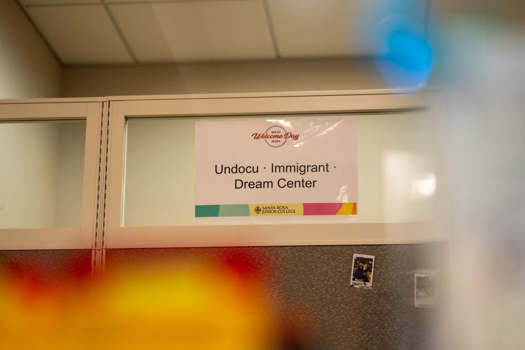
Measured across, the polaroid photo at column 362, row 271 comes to 0.05 metres.
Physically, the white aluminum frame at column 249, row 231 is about 0.84 metres in length.
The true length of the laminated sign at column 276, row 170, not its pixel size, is 0.42 metres.
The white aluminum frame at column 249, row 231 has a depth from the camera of 1.95 metres.
